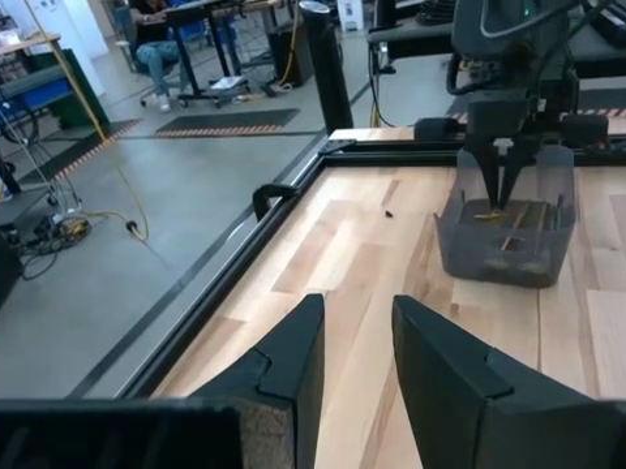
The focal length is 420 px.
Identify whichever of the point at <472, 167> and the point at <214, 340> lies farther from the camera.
point at <472, 167>
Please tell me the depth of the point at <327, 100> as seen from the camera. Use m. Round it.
2.0
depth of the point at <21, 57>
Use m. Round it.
4.2
